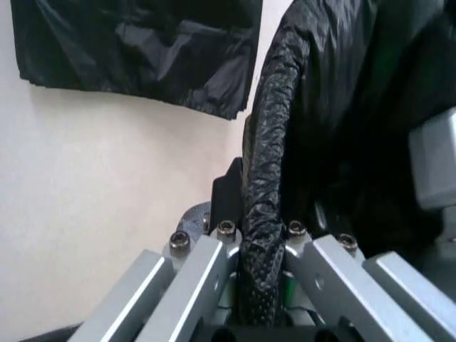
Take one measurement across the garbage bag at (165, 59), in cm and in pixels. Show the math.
True size: about 30.4 cm
Endpoints: (16, 59), (254, 59)
Apparent size = 254 - 16 = 238 px
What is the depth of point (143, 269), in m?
0.076
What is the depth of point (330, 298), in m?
0.074
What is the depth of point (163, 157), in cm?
42.0
